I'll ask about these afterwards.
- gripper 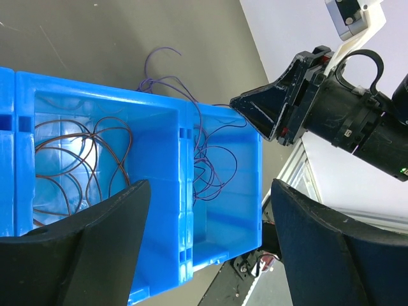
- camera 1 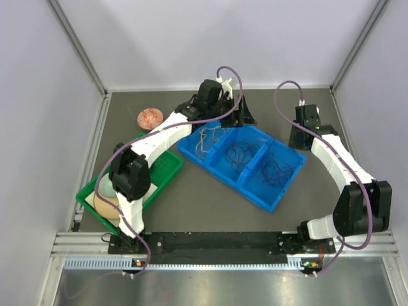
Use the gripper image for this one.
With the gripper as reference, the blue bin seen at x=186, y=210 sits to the left.
